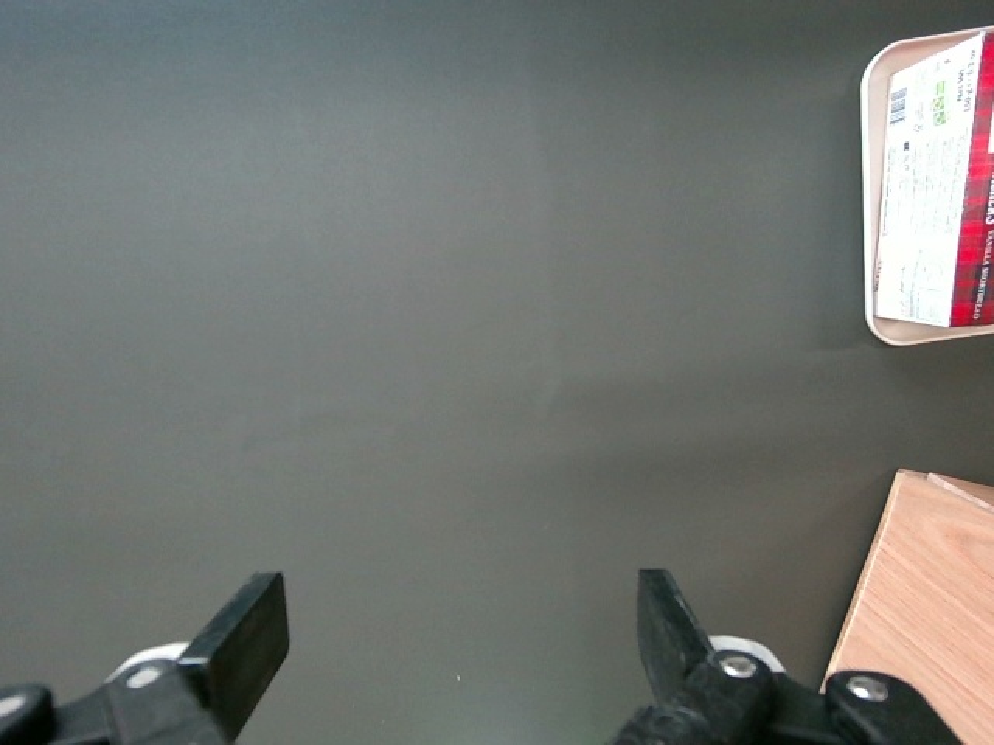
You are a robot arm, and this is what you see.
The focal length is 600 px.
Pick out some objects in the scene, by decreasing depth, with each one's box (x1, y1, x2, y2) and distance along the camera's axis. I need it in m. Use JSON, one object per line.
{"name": "beige plastic tray", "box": [860, 28, 994, 346], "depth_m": 0.500}
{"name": "red and white box", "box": [874, 33, 994, 327], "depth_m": 0.447}

